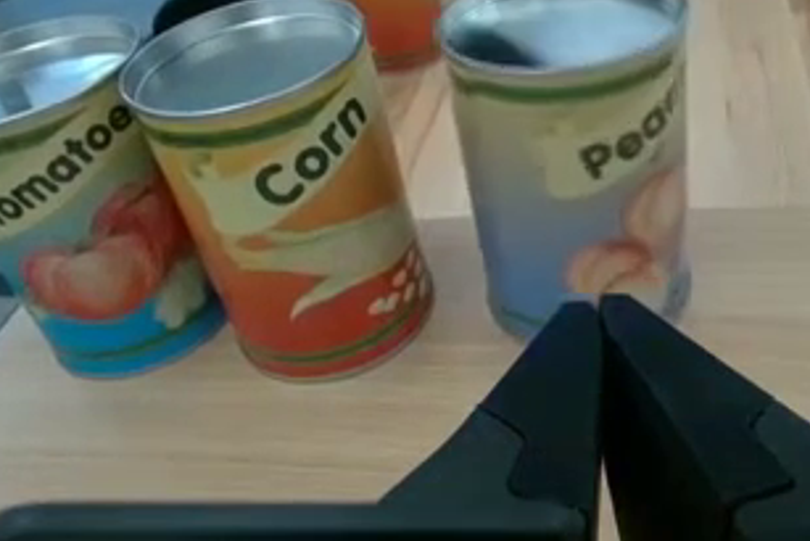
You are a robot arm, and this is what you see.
To slide the tomato can at x=56, y=217 horizontally in the image until it touches the corn can at x=280, y=191, which way does the tomato can at x=56, y=217 move, left or right? right
Which way should the wrist shift in the image, left or right, to go from hovering above the corn can at x=280, y=191 to hovering above the tomato can at x=56, y=217? left
